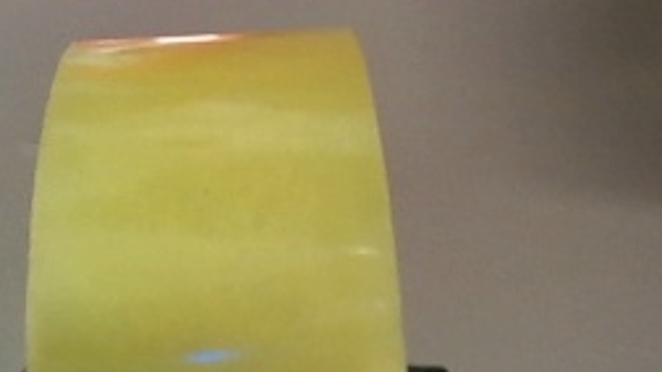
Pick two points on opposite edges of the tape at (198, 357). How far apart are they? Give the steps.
True size ≈ 5.2 cm
Endpoints: (28, 364), (402, 350)
Size in the image = √((402 - 28)² + (364 - 350)²) = 374 px
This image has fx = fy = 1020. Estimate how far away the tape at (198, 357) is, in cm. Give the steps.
Distance from the camera = focal length × true size / size in the image = 1020 × 5.2 / 374 = 14.2 cm
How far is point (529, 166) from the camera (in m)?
0.403
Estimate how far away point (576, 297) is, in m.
0.414
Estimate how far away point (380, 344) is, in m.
0.141
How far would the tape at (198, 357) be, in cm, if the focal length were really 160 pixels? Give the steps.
Distance from the camera = focal length × true size / size in the image = 160 × 5.2 / 374 = 2.2 cm
